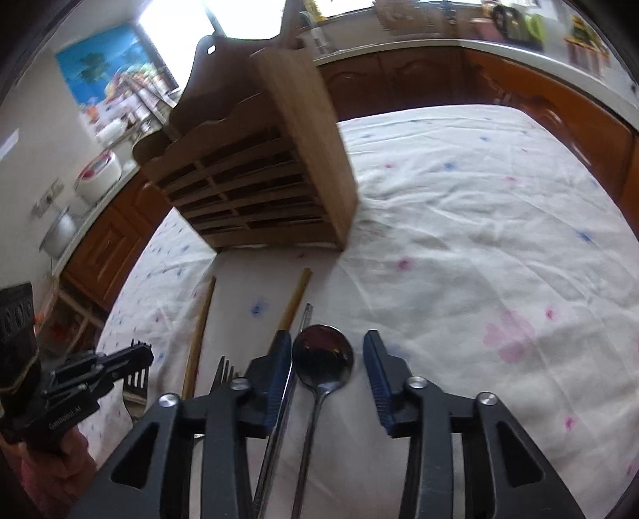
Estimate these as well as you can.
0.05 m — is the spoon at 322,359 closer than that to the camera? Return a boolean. False
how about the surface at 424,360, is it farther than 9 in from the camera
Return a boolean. False
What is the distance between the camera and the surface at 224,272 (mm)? About 187 mm
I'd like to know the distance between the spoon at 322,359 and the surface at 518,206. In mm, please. About 160 mm
